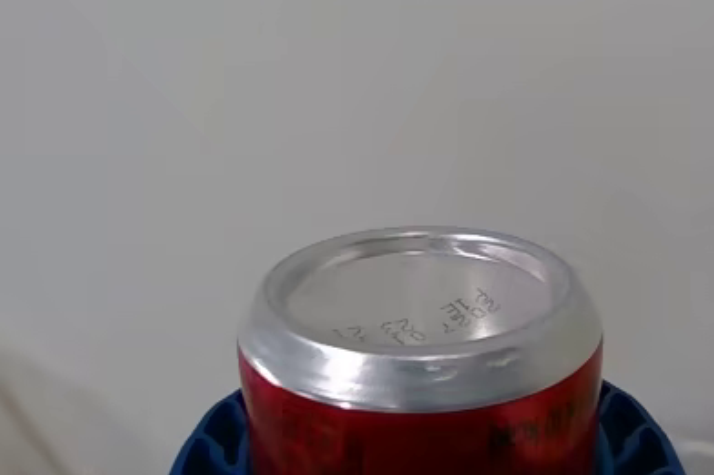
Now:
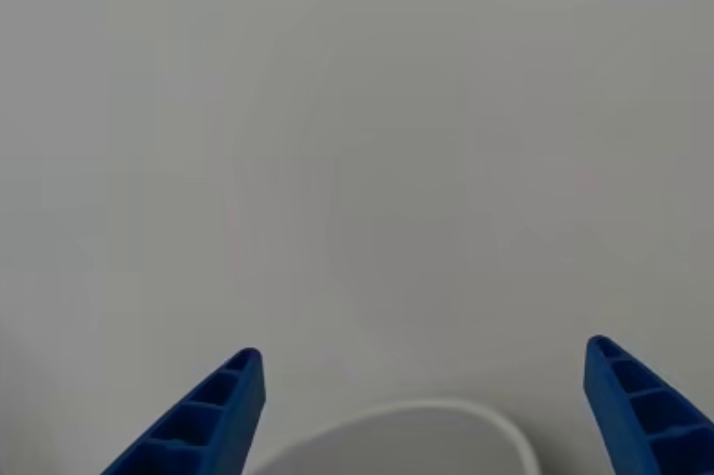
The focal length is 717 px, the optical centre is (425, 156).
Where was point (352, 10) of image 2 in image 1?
[481, 26]
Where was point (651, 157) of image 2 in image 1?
out of view
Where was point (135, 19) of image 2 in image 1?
[230, 86]
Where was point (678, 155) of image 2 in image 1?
out of view
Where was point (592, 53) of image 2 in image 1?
out of view
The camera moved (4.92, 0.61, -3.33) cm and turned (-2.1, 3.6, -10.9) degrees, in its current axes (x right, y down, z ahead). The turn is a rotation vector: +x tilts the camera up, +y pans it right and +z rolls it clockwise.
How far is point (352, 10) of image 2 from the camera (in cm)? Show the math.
Match in image 1: (481, 26)
Lens distortion: small
With the camera's turn undone = (481, 26) rotated by (2.1, -3.6, 10.9) degrees = (462, 8)
Shift in x = 462 - 352 = 110 px
Pixels from centre = 462 - 425 = 37 px
Depth = (focal length * move right - pixels from centre * move ahead) / shift = (717 * 4.92 - 37 * (-3.33)) / 110 = (3527.64 - (-123.21)) / 110 = 3650.85 / 110 = 33.2 cm
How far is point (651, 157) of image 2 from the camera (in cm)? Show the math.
Match in image 1: out of view, so can't triangulate
Depth by eye ~ 27.4 cm
